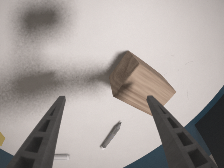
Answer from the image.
the block at <139, 83> offset from gripper (L/R) (m) = right: 0.036
Up/down to aim the gripper at the pen (camera frame) = down
planar fingertip move to the screwdriver (m) = left: 0.091; down: 0.241
the pen horizontal side vs hand = right
approach-axis distance from the gripper tips to the pen (m) = 0.065
camera range to the screwdriver (m) = 0.277
